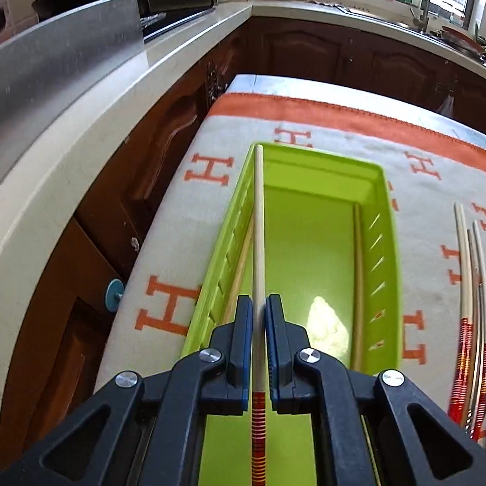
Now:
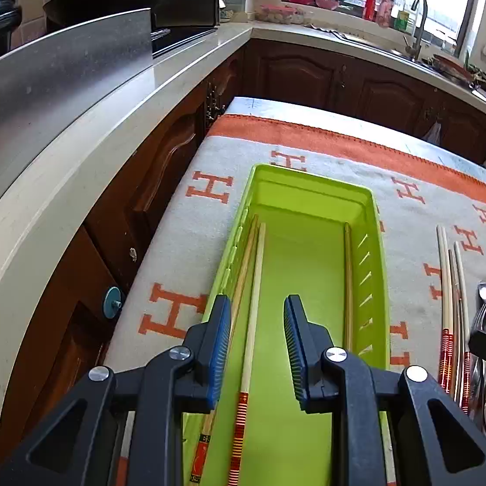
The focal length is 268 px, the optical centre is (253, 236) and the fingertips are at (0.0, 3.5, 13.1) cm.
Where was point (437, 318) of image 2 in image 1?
[455, 306]
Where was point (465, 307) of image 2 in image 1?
[485, 294]
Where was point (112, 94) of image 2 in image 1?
[101, 83]
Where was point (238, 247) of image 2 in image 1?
[235, 233]
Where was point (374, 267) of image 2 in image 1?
[387, 250]
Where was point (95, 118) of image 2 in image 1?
[82, 108]
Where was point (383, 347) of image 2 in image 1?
[395, 340]
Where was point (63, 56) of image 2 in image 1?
[44, 49]
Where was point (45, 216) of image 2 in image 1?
[28, 215]
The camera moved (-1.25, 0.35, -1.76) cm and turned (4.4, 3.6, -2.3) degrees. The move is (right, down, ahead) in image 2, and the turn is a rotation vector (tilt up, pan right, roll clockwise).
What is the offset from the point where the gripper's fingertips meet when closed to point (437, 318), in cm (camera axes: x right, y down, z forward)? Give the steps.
Same point in image 1: (455, 306)
Lens distortion: too large to triangulate
Estimated depth ≈ 20.4 cm
Right of the camera ≈ 17.7 cm
Down from the camera ≈ 7.9 cm
From the fingertips = (right, down, depth) - fingertips = (17.7, 7.9, 20.4) - (0.0, 3.5, 13.1) = (17.7, 4.4, 7.3) cm
Would the fingertips close on that exact spot? no
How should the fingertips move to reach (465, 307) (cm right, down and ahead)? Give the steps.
Same point in image 1: (485, 294)
Lens distortion: too large to triangulate
Estimated depth ≈ 20.9 cm
Right of the camera ≈ 22.4 cm
Down from the camera ≈ 7.6 cm
From the fingertips = (right, down, depth) - fingertips = (22.4, 7.6, 20.9) - (0.0, 3.5, 13.1) = (22.4, 4.1, 7.8) cm
Would the fingertips close on that exact spot? no
